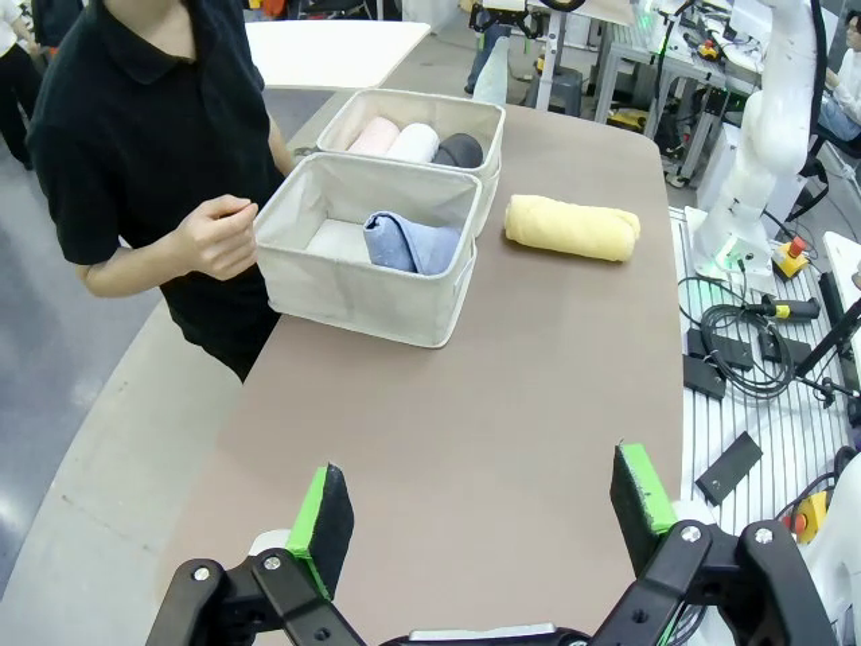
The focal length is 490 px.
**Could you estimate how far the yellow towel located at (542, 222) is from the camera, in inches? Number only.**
29.1

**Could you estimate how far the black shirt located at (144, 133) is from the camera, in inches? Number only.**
20.6

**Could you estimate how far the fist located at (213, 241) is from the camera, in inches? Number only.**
21.0

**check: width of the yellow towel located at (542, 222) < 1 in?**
no

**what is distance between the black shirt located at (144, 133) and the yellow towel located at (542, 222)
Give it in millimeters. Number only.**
596

